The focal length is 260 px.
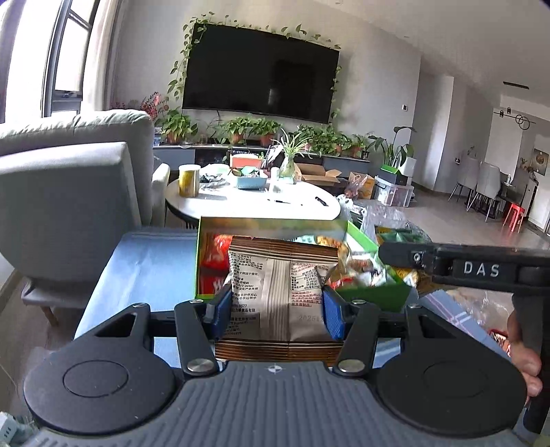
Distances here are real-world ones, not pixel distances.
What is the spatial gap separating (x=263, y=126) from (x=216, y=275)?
234.8 centimetres

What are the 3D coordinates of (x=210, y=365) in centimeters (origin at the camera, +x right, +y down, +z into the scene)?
(-1.7, 3.6, 6.1)

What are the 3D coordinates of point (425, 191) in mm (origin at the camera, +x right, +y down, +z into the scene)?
(2580, -664, 3793)

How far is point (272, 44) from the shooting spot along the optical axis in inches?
83.27

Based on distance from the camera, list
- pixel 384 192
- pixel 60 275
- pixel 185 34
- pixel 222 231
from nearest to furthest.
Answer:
1. pixel 222 231
2. pixel 60 275
3. pixel 185 34
4. pixel 384 192

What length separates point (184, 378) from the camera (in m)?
0.057

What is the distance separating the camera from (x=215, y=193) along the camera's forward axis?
103.2 cm

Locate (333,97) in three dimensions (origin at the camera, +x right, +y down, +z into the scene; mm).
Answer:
(684, -1522, 2599)

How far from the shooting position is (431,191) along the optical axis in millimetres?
3904

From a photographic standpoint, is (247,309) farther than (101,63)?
No

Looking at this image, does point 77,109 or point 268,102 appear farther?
point 268,102

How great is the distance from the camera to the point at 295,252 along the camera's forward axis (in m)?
0.149

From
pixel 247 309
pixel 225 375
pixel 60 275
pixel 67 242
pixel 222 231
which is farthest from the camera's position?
pixel 60 275

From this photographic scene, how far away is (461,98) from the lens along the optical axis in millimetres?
3170

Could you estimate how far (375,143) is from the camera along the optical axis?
2.877 meters

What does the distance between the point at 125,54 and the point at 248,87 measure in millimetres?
1317

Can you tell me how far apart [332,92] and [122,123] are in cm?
266.1

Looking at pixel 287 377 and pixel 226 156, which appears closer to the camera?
pixel 287 377

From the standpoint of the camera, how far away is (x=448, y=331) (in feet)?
0.223

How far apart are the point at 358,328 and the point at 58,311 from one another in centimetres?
119.3

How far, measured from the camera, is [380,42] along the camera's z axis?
2.409 meters

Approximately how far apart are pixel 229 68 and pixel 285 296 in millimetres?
2597

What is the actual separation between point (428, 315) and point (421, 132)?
175.57 inches
